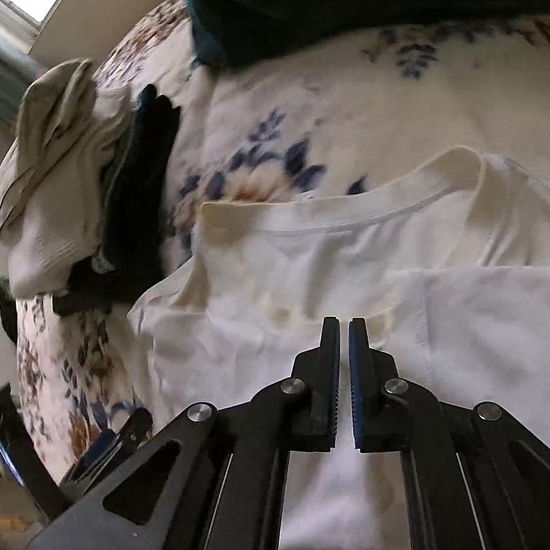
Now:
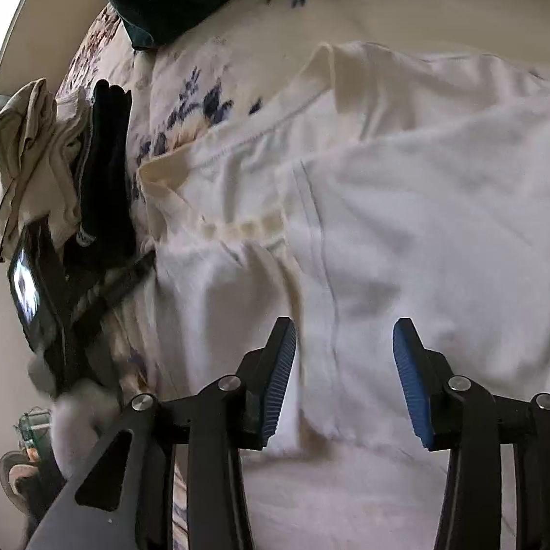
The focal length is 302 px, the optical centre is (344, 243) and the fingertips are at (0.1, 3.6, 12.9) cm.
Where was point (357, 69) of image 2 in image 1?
[501, 189]
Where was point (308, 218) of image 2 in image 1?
[417, 335]
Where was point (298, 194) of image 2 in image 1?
[415, 308]
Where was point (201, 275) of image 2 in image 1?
[266, 368]
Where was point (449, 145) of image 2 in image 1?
out of view
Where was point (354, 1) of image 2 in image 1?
[474, 94]
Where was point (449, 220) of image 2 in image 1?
out of view
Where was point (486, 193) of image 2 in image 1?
out of view
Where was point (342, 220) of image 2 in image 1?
[453, 343]
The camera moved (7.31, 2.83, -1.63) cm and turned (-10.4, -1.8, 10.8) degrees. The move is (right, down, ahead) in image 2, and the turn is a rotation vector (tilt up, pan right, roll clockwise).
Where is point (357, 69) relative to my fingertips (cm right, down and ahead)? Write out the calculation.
Match in image 1: (501, 189)
Lens distortion: too large to triangulate
Depth by eye ≈ 16.0 cm
Right of the camera ≈ 0.8 cm
Down from the camera ≈ -10.4 cm
From the fingertips = (right, down, depth) - fingertips = (0.8, -10.4, 16.0) - (0.1, 3.6, 12.9) = (0.7, -14.0, 3.1) cm
If I closed now, would that point be between the fingertips? no
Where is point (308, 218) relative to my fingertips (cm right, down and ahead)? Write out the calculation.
Match in image 1: (417, 335)
Lens distortion: small
With the camera's turn undone = (417, 335) rotated by (10.4, 1.8, -10.8) degrees = (435, 263)
Shift in x = 435 - 308 = 127 px
Pixels from centre = 435 - 344 = 91 px
Depth = (focal length * move right - pixels from centre * move ahead) / shift = (302 * 7.31 - 91 * (-1.63)) / 127 = (2207.62 - (-148.33)) / 127 = 2355.95 / 127 = 18.6 cm
Right of the camera = (x - centre x) * depth / focal length = (308 - 344) * 18.6 / 302 = -2.2 cm
Down from the camera = (y - centre y) * depth / focal length = (218 - 243) * 18.6 / 302 = -1.5 cm
From the fingertips = (right, down, depth) - fingertips = (-2.2, -1.5, 18.6) - (0.1, 3.6, 12.9) = (-2.3, -5.1, 5.7) cm
If I closed now, would that point be between the fingertips? no
